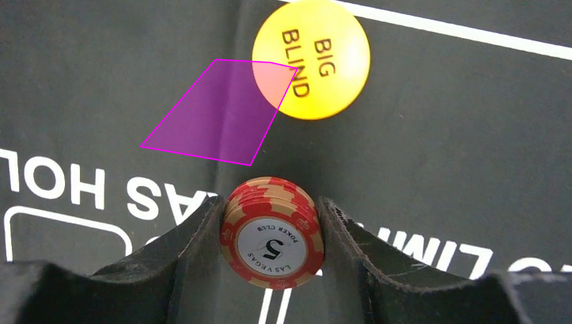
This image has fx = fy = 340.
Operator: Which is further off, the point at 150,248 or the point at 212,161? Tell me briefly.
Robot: The point at 212,161, I'd say.
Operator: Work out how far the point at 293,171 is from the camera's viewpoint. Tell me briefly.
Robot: Looks like 16.4 centimeters.
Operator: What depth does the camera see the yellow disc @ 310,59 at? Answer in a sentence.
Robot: The depth is 14.3 centimeters.
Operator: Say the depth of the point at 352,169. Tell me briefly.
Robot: About 16.2 centimeters from the camera.
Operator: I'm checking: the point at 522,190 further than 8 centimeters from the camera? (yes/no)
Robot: yes
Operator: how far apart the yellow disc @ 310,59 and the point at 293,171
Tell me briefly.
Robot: 5.2 centimeters or so.
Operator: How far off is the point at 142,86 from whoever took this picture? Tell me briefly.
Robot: Roughly 15.5 centimeters from the viewpoint.
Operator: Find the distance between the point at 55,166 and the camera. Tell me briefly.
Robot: Estimated at 16.9 centimeters.
